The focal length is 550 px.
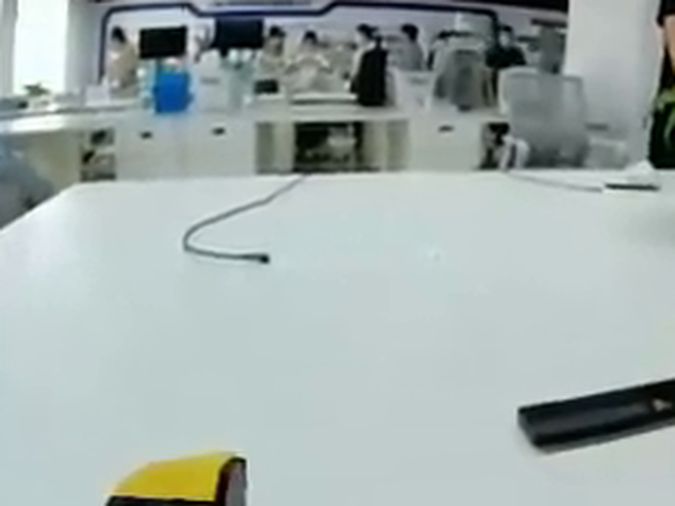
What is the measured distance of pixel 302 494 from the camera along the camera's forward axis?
0.943 ft

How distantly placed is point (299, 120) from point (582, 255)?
7.692 feet

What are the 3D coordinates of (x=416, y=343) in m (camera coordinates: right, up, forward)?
(0.063, -0.075, 0.450)

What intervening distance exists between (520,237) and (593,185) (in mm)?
432

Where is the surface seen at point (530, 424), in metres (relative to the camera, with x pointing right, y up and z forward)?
(0.112, -0.108, 0.312)

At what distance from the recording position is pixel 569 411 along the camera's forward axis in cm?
31.8

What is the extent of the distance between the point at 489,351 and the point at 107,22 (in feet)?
20.686

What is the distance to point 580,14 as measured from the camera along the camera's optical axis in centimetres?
329.7

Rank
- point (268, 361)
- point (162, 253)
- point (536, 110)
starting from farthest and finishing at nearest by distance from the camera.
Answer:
point (536, 110), point (162, 253), point (268, 361)

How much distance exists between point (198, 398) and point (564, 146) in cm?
259.8

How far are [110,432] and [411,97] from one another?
3265 millimetres

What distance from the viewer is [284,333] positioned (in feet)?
1.563

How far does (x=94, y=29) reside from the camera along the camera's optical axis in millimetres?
5403

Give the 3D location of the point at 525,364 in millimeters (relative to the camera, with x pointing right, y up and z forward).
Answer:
(140, -88, 400)

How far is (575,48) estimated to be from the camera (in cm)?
341.3

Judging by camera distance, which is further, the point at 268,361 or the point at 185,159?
the point at 185,159

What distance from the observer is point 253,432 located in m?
0.346

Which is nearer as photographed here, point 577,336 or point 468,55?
point 577,336

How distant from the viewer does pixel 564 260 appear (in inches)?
24.28

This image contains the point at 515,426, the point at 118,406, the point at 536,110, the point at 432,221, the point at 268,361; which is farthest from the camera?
the point at 536,110

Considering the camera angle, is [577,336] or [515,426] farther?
[577,336]

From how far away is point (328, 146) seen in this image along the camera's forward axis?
12.731ft

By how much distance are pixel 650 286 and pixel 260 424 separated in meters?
0.426
